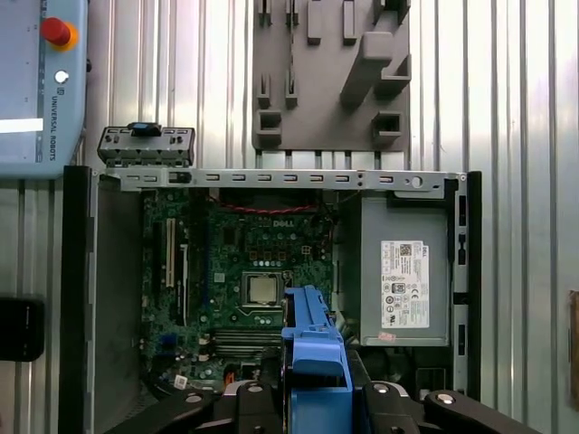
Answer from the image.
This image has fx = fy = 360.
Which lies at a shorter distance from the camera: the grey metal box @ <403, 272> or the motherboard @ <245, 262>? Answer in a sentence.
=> Pretty sure it's the grey metal box.
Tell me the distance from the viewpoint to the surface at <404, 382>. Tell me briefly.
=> Roughly 456 millimetres from the viewpoint.
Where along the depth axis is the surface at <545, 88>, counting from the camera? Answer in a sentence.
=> The camera is 482 millimetres from the surface at <545, 88>.
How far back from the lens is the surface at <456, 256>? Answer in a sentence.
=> I'd estimate 309 millimetres.
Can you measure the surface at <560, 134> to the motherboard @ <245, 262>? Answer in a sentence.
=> I get 458 millimetres.
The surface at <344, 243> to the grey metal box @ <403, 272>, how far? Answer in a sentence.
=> I get 123 millimetres.
